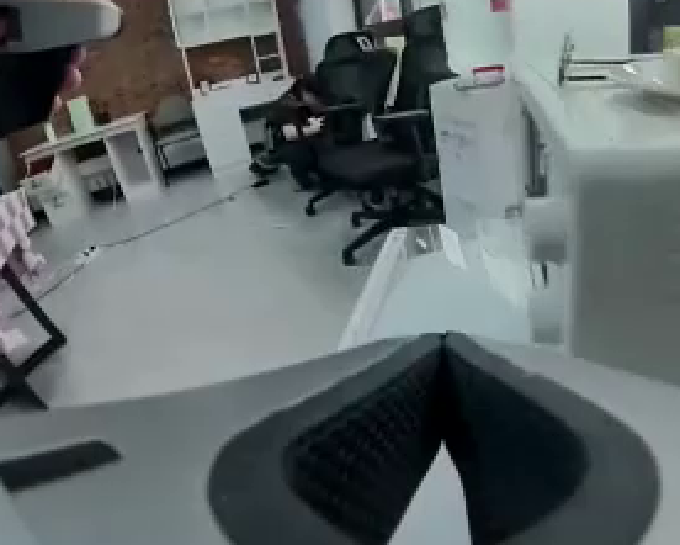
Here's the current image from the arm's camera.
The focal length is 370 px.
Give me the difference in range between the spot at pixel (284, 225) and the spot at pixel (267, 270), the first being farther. 0.4 metres
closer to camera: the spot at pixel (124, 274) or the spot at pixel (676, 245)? the spot at pixel (676, 245)
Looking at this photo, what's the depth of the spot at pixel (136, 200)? 3.8 metres
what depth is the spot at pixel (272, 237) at 2.4 metres
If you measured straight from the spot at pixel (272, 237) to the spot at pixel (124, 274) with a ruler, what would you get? 1.0 metres
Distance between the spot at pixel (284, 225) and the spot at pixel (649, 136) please 2.4 metres
